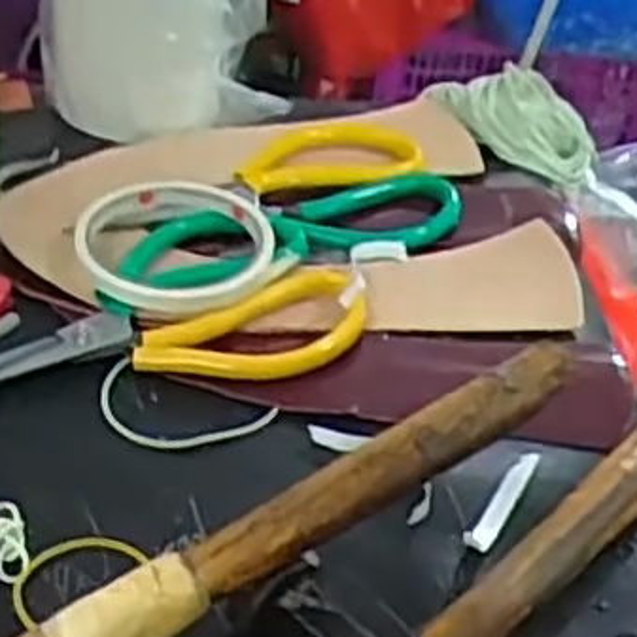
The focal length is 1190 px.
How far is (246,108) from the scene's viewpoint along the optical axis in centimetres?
67.5

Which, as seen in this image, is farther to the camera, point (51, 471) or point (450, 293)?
point (450, 293)

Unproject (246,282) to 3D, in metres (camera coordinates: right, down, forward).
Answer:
(-0.032, -0.016, 0.530)

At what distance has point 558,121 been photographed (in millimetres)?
703

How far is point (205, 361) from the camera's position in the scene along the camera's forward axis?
1.627 feet

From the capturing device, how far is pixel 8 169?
613 mm

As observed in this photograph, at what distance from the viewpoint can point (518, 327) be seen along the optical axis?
0.552m

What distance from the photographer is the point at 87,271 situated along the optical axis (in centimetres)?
51.8

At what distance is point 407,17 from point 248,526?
1530 mm

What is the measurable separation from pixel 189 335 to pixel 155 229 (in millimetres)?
83

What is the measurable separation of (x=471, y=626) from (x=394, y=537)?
6.1cm

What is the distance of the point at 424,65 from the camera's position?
6.484 ft

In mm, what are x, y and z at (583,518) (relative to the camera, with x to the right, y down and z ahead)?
(99, 75, 438)

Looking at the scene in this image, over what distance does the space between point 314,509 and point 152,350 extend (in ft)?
0.473

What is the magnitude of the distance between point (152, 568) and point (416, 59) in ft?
5.543

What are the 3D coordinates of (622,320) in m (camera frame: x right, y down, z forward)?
(0.191, 0.002, 0.750)

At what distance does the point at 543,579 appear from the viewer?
41.5 centimetres

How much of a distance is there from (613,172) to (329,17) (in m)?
1.031

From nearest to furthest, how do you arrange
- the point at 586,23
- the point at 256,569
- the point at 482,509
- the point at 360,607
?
the point at 256,569 → the point at 360,607 → the point at 482,509 → the point at 586,23

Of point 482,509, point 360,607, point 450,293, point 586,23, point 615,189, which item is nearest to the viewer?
point 360,607

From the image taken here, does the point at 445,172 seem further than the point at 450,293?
Yes

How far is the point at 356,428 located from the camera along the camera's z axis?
48.5 centimetres

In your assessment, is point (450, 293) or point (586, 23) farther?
point (586, 23)
